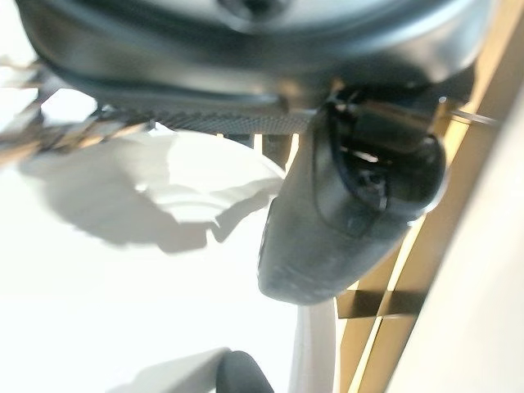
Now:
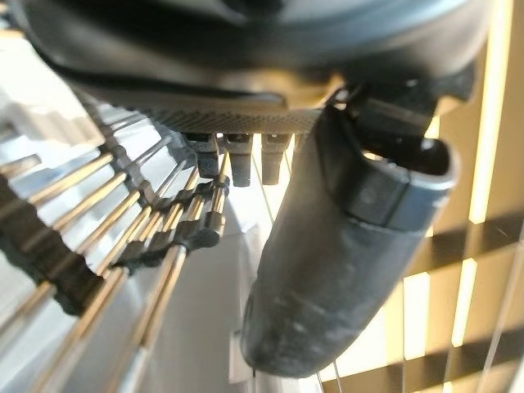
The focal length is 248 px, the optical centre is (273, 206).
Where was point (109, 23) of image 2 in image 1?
on the gripper
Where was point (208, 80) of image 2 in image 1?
on the gripper
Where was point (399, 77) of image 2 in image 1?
on the gripper
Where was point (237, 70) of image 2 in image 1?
on the gripper
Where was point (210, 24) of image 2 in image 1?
on the gripper
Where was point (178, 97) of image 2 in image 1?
on the gripper
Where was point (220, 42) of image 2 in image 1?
on the gripper
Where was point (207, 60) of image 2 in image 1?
on the gripper
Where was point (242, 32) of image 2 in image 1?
on the gripper
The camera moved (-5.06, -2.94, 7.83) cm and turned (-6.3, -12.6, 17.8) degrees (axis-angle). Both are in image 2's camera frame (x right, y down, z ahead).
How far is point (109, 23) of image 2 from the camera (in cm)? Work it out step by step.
In image 1: it moves with the camera, so can't triangulate
Depth ≈ 4.3 cm
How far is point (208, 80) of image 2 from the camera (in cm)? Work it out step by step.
In image 1: it moves with the camera, so can't triangulate
Depth ≈ 5.3 cm
